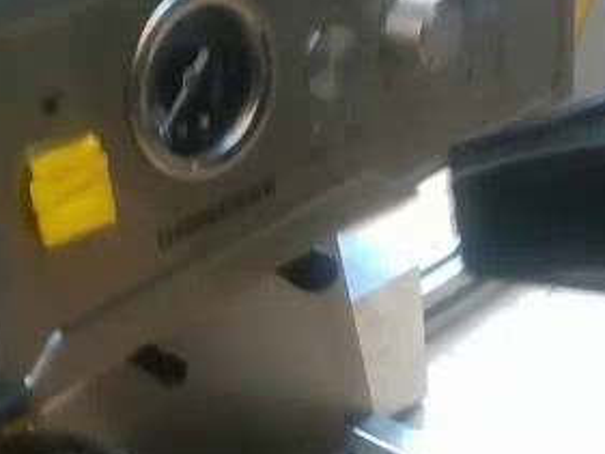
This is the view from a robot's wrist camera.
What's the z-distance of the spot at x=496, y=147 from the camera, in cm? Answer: 25.1 centimetres
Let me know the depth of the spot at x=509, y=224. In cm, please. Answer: 25.0 centimetres
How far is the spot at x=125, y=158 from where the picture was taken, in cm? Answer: 29.1 centimetres
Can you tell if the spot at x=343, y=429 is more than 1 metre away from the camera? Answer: no
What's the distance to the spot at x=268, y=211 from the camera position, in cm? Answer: 33.2 centimetres
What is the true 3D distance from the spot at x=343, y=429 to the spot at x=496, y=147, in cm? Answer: 31.9 centimetres
